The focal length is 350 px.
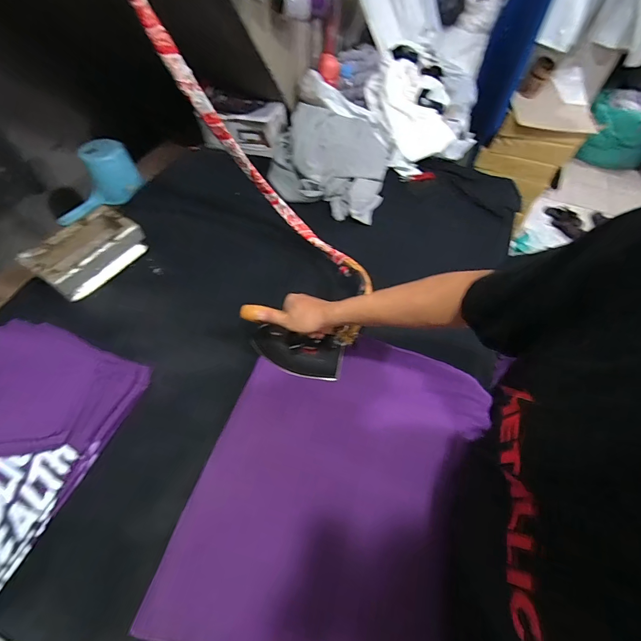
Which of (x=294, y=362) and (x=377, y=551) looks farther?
(x=294, y=362)

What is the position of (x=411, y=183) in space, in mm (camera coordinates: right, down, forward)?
(288, -428, 1062)

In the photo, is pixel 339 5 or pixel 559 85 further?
pixel 559 85

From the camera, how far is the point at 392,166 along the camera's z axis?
3.517 ft

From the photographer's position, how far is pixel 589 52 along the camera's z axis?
4.564 feet

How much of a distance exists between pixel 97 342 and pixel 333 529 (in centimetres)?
58.7

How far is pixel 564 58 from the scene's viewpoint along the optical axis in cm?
137.3

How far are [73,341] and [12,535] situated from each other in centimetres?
32.4

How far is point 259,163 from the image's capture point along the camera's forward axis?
1.119 m

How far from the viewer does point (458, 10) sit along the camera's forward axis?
1321 mm

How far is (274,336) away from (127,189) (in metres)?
0.699

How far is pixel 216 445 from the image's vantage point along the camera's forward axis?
591mm

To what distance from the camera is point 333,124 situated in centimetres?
97.0

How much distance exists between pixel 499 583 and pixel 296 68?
1262 mm

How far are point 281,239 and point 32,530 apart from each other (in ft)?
2.390

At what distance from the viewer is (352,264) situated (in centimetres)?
75.2

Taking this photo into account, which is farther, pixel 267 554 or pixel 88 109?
pixel 88 109

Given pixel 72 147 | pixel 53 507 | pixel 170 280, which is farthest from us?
pixel 72 147

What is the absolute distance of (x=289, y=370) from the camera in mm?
713

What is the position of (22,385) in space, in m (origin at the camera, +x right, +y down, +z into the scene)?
(-0.531, 0.115, 0.645)

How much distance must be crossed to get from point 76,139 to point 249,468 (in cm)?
121.4

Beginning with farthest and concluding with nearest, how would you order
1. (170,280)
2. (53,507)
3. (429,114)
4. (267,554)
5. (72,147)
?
(72,147) → (429,114) → (170,280) → (53,507) → (267,554)

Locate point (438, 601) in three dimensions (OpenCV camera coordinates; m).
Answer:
(0.168, 0.394, 0.483)
